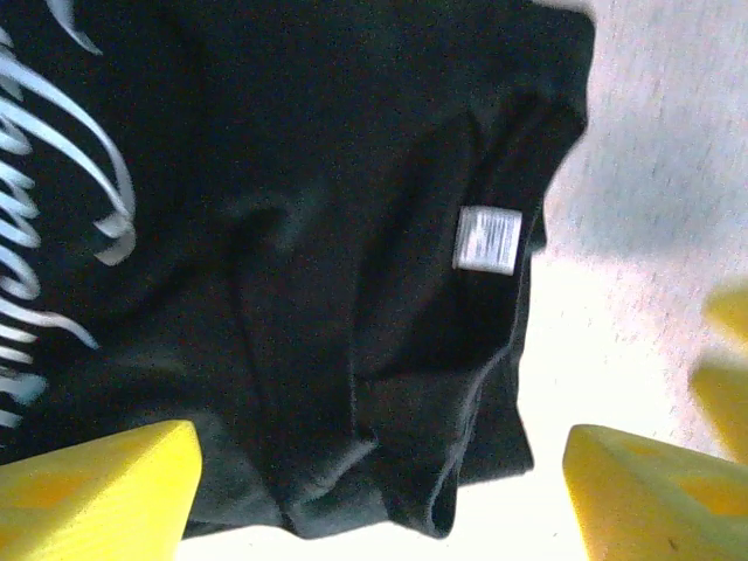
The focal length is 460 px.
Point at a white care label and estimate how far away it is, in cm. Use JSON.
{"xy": [486, 246], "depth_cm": 20.2}
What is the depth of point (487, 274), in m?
0.200
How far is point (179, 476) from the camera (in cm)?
8.7
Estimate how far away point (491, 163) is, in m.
0.206
